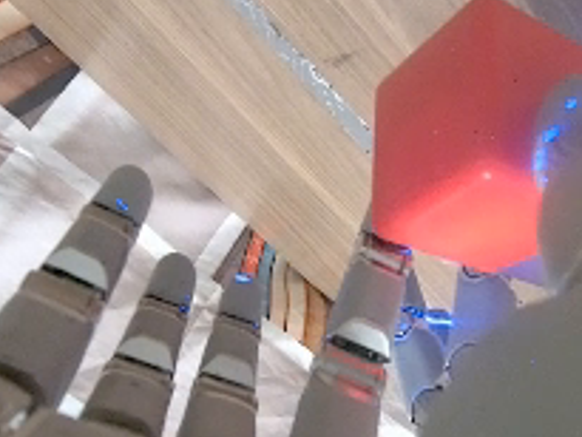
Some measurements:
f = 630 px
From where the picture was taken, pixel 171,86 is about 475mm away.
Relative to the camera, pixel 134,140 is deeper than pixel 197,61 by 154mm.
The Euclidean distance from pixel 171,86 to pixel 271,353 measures 257mm.
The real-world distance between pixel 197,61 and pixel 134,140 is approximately 175mm.
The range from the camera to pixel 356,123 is 368mm.
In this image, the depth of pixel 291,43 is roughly 348mm.
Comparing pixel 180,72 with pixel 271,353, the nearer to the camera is pixel 180,72.
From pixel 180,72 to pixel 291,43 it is 126mm.
